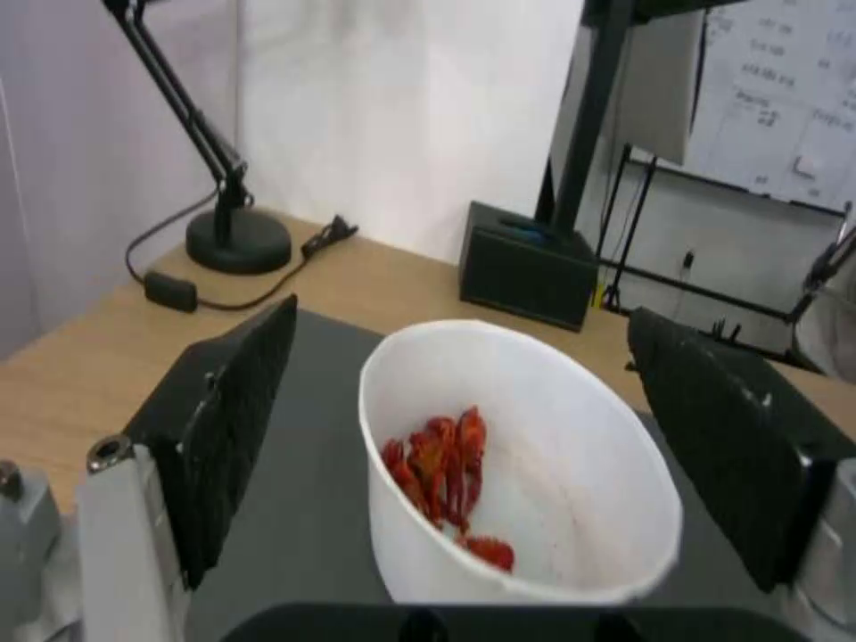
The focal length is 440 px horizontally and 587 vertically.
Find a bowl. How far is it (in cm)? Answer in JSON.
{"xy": [578, 491], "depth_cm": 37.5}
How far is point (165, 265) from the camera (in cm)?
56.8
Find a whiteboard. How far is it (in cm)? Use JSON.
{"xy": [774, 127], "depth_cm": 251.2}
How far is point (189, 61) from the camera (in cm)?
69.4
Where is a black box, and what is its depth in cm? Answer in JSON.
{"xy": [518, 268], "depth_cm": 66.2}
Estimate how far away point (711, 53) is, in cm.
241.5
